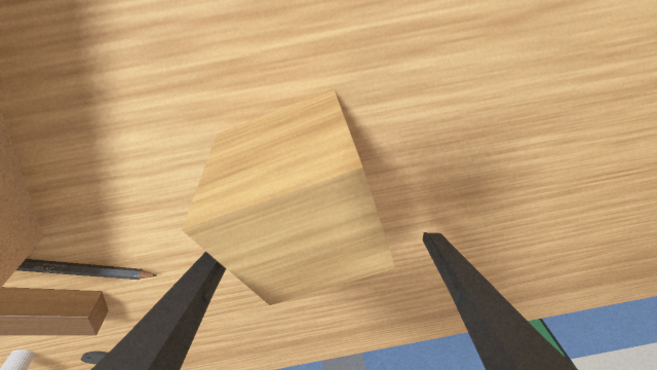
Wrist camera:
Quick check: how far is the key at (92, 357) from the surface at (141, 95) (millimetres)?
Roughly 300 mm.
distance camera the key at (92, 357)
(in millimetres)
That's 266 mm.
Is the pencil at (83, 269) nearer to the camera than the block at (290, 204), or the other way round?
Looks like the block.
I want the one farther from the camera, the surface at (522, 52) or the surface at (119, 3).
I'd go with the surface at (522, 52).
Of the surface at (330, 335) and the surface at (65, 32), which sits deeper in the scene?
Farther: the surface at (330, 335)
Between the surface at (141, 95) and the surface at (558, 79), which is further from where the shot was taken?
The surface at (558, 79) is the farther one.
